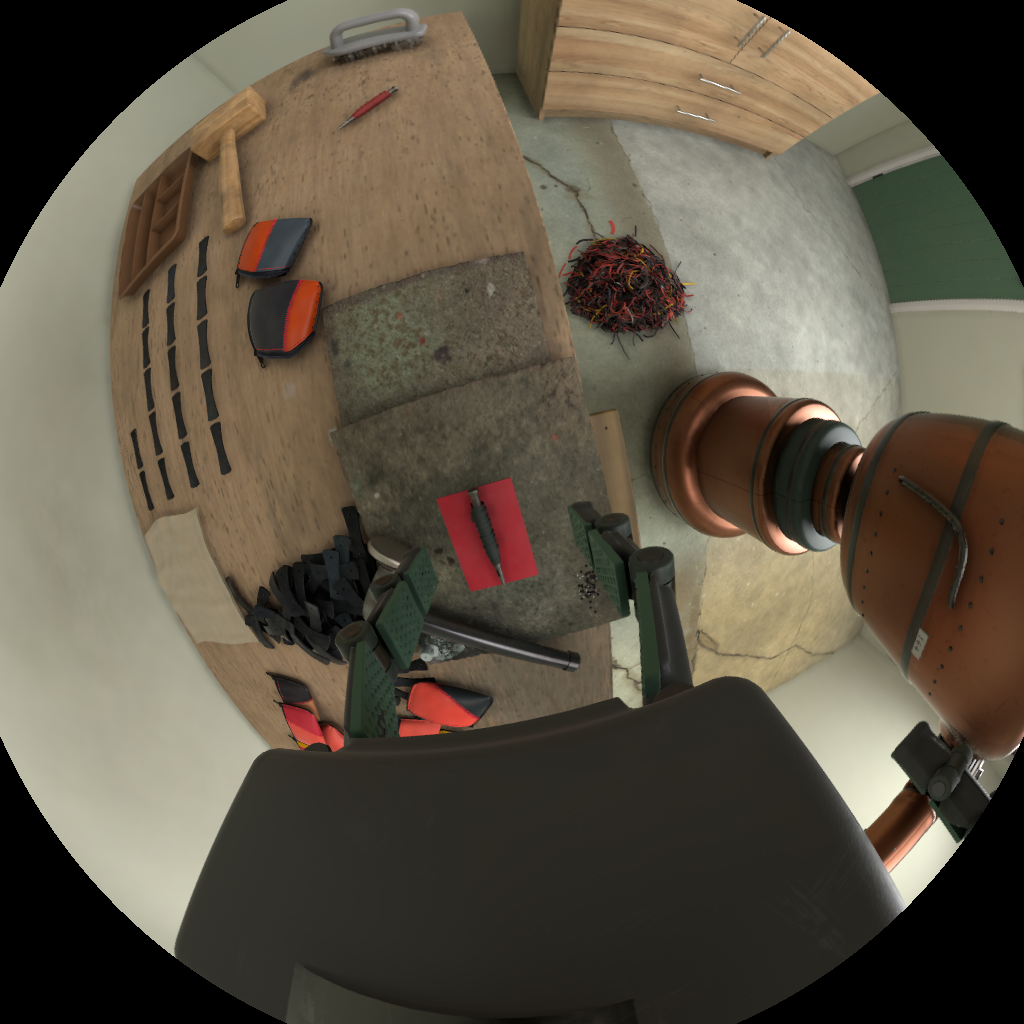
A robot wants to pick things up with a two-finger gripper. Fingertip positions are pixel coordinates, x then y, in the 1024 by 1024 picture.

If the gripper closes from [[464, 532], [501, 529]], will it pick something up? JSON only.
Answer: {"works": true}

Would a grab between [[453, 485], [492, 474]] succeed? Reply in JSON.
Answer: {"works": false, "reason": "slips"}

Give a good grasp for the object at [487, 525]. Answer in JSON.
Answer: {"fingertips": [[469, 541], [507, 532]]}

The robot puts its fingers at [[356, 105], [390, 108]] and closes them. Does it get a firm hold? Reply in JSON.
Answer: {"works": true}

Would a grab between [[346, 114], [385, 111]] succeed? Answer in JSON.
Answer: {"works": true}

